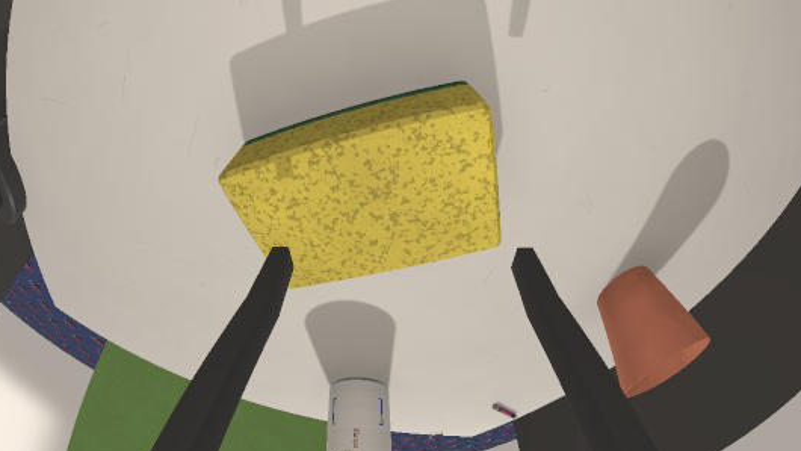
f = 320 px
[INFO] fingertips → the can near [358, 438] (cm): 24
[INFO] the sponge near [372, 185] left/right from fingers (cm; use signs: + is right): -1
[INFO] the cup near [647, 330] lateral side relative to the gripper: right
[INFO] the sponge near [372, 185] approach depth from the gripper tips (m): 0.02
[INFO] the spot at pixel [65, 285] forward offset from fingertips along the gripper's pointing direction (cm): 4
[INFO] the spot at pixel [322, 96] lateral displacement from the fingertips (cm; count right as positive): -4
